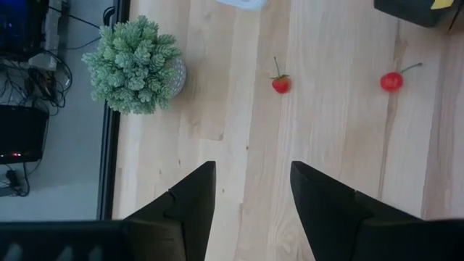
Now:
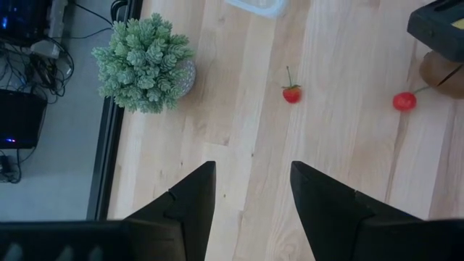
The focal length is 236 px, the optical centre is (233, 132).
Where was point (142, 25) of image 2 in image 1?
[128, 28]
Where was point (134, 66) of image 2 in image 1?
[123, 68]
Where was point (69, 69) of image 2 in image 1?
[67, 80]
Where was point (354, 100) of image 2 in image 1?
[343, 85]
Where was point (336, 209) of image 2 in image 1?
on the gripper
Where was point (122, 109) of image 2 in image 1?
[117, 113]
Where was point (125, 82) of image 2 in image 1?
[115, 85]
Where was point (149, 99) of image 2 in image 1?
[141, 100]
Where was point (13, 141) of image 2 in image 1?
[19, 155]
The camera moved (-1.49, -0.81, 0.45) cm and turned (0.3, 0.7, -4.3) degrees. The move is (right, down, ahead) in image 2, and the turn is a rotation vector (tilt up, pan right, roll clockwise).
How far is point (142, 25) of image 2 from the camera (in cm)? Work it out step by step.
Same point in image 1: (128, 28)
Lens distortion: small
Corrected for the turn = (128, 28) rotated by (-0.3, -0.7, 4.3) degrees = (133, 21)
Shift in x = 133 - 142 = -9 px, too small to triangulate
Depth ≈ 33.3 cm
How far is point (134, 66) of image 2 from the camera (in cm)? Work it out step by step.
Same point in image 1: (123, 68)
Lens distortion: small
Corrected for the turn = (123, 68) rotated by (-0.3, -0.7, 4.3) degrees = (125, 61)
Shift in x = 125 - 134 = -9 px, too small to triangulate
Depth ≈ 32.3 cm
